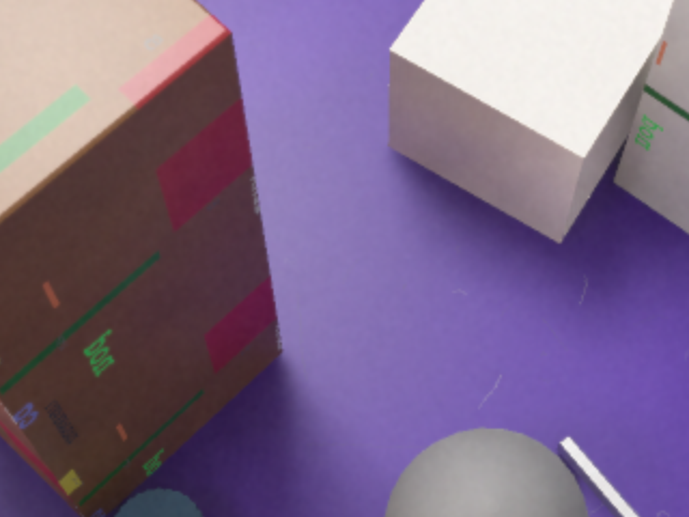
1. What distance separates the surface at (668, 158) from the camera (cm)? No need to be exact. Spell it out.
Forty-six centimetres.
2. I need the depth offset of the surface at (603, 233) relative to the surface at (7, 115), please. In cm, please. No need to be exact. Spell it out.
Nineteen centimetres.
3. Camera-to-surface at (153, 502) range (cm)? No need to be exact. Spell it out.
Forty-five centimetres.
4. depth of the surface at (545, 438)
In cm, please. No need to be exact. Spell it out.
Forty-six centimetres.
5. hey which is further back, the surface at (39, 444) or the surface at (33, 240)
The surface at (39, 444).
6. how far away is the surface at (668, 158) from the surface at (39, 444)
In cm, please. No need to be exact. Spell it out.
Nineteen centimetres.
